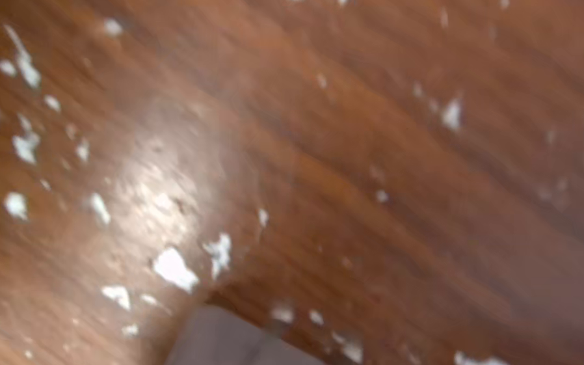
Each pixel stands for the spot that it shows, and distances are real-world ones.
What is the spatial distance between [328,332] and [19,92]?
78 mm

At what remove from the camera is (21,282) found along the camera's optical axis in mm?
92

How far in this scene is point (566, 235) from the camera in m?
0.086

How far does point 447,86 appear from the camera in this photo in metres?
0.078

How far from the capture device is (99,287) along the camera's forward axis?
3.63 inches

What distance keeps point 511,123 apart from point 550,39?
12mm

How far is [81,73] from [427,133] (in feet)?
0.205

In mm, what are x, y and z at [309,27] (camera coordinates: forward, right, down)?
(75, 2, -23)

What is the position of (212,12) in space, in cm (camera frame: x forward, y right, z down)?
(7.4, -1.4, -2.7)

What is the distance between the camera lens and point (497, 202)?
3.32 inches

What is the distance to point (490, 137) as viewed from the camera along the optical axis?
0.081 meters

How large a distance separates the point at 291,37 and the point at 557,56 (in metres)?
0.040

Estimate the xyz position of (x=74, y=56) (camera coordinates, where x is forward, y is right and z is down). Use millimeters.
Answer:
(76, -41, -22)

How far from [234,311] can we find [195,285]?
0.010 meters

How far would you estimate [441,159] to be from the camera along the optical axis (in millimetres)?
82

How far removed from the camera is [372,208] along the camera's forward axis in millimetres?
85

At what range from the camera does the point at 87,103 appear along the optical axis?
0.079 m

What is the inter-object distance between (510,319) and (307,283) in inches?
1.48
